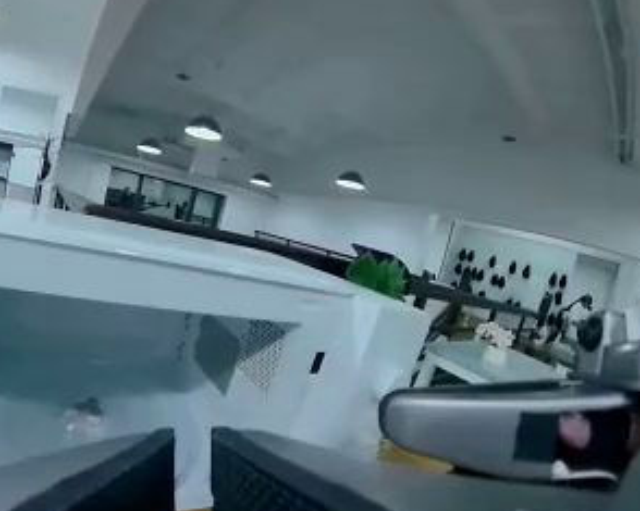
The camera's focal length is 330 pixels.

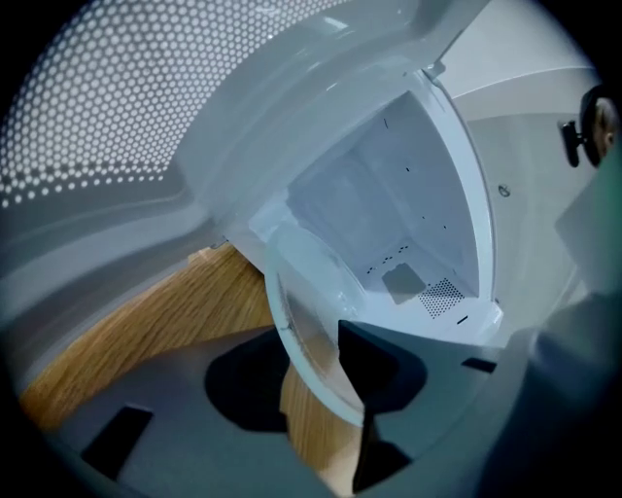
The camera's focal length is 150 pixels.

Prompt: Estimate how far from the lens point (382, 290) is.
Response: 29.6 cm

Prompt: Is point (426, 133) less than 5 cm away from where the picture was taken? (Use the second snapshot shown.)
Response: Nope

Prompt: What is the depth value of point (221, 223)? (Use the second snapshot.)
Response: 9.0 cm

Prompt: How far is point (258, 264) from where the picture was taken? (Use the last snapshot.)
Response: 13.4 cm

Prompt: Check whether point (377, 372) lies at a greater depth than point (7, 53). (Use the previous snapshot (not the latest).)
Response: Nope

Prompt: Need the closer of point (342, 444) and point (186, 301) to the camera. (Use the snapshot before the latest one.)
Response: Point (186, 301)

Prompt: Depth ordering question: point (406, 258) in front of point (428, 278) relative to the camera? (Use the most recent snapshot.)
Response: Nope

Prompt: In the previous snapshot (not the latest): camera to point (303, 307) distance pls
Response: 26.2 cm

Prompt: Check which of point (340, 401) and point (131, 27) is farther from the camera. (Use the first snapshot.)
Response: Point (131, 27)

